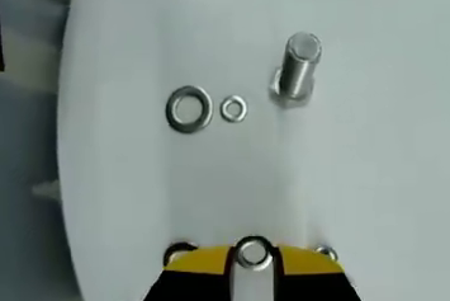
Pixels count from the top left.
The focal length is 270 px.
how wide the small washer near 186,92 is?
The small washer near 186,92: about 4 centimeters.
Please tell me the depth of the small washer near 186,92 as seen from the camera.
Maybe 20 centimeters.
